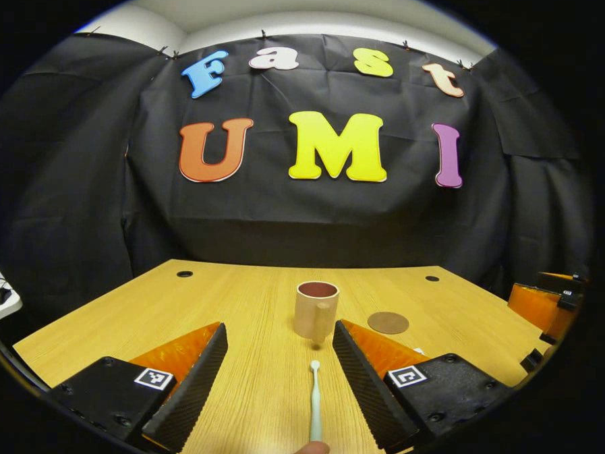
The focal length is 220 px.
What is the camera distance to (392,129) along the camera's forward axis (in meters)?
0.675

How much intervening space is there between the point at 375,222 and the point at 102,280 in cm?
105.7

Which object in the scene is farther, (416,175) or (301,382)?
(416,175)

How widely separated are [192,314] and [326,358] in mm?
268

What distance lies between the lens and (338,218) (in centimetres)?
70.5

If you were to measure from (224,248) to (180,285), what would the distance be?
26.3cm

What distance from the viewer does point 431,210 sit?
71.2 cm

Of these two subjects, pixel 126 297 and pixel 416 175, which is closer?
pixel 126 297

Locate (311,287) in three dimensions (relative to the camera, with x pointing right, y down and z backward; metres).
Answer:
(0.018, 0.119, -0.359)

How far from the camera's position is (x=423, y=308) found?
406 mm

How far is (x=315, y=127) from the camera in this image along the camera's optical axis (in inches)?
27.15

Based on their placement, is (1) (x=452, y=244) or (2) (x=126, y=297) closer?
(2) (x=126, y=297)

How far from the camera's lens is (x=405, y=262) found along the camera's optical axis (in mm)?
748

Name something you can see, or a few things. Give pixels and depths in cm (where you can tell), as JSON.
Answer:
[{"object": "slim pale plastic toothbrush", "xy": [315, 403]}, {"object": "beige handled cup", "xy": [315, 310], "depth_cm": 30.1}, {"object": "light wooden desktop", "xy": [229, 306], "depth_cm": 40.6}, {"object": "round brown coaster", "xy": [388, 323], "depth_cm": 35.8}]

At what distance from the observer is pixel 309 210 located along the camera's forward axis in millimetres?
711

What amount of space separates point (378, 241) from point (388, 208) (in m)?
0.136

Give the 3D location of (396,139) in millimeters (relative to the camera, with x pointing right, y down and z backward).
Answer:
(351, -365, -677)

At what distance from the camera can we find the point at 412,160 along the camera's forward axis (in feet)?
2.225
